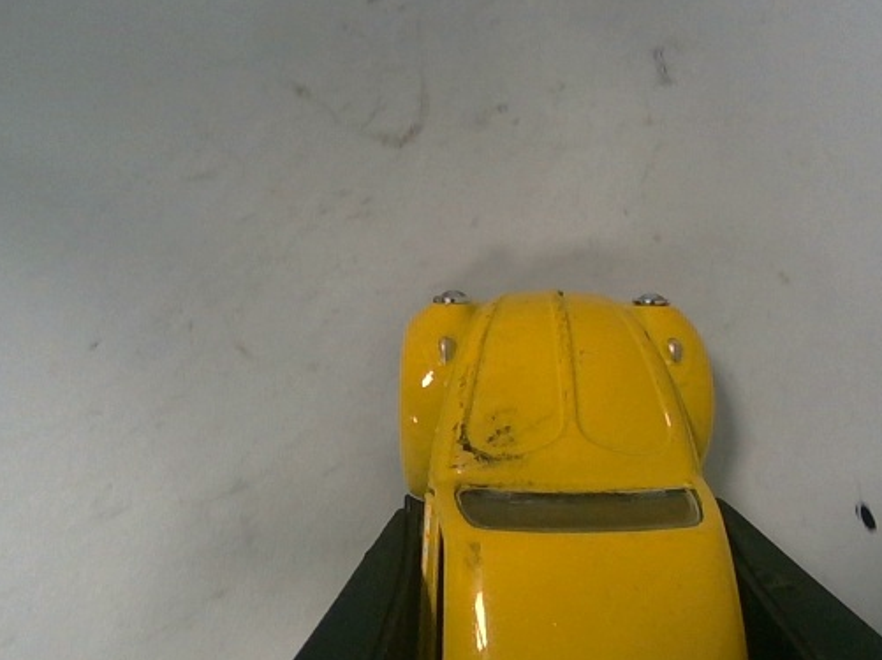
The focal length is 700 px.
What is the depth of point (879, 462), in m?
0.125
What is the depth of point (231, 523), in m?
0.113
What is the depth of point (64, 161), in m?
0.131
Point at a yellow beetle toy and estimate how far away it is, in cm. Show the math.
Position in the image: (569, 518)
Opposite edges: (423, 543), (724, 531)
Size in pixels = √((724 − 423)² + (543 − 531)²) = 301 px
True size ≈ 3.6 cm
Depth = focal length × true size ÷ size in pixels = 700 × 3.6 ÷ 301 = 8.4 cm
